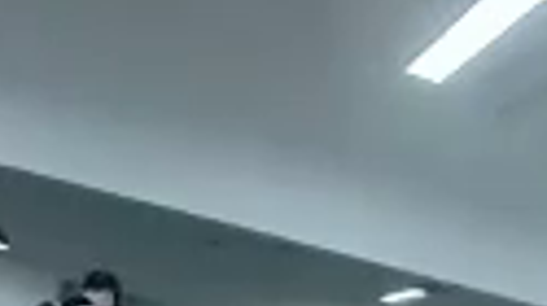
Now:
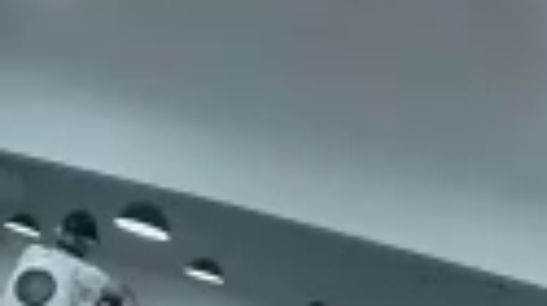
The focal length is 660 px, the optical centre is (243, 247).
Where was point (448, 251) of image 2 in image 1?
[231, 213]
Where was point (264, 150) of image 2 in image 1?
[42, 109]
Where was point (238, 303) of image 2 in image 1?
[19, 269]
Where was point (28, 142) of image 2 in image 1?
out of view
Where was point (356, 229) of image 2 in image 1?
[138, 192]
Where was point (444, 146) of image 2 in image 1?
[228, 108]
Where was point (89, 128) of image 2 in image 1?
out of view
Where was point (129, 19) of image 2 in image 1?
out of view
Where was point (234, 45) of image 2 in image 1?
out of view
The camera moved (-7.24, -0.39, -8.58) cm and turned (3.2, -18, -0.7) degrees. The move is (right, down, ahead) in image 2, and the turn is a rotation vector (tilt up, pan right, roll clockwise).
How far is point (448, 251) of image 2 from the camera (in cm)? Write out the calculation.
Match in image 1: (231, 213)
Lens distortion: small
Without the rotation = (231, 213) rotated by (-3.2, 18, 0.7) degrees = (444, 251)
Disparity in x = 444 - 448 = -4 px, too small to triangulate
Depth ≈ 386.4 cm
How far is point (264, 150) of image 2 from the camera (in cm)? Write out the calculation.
Match in image 1: (42, 109)
Lens distortion: too large to triangulate
Depth ≈ 413.7 cm
